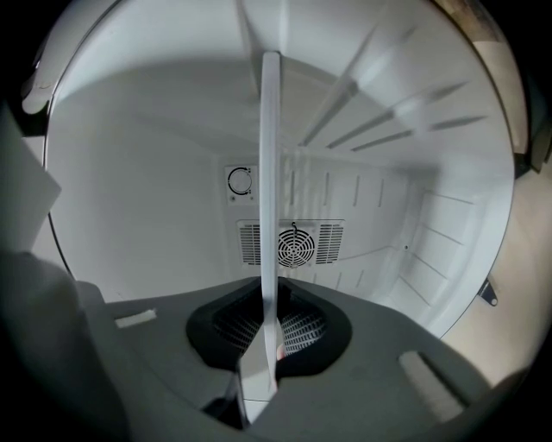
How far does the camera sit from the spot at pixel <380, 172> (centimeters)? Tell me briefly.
It's about 20.3 cm away.
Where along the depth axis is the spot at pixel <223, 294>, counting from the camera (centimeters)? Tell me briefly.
Close to 6.8 cm.
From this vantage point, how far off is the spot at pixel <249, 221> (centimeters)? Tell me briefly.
It's about 23.7 cm away.
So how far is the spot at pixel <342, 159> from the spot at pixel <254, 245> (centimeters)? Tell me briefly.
Best guess: 22.7 cm.
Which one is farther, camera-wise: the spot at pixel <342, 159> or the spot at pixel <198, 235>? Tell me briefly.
I think the spot at pixel <198, 235>.
